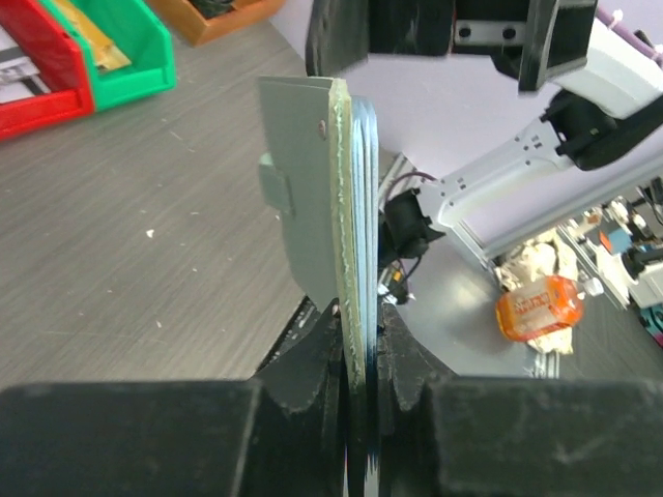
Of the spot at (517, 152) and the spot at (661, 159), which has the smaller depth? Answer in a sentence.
Of the spot at (517, 152) and the spot at (661, 159), the camera is closer to the spot at (517, 152).
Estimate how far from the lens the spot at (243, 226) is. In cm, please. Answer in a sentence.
The estimated depth of the spot at (243, 226) from the camera is 60.4 centimeters.
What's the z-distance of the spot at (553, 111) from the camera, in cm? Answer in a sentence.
The camera sees the spot at (553, 111) at a depth of 50.4 centimeters.
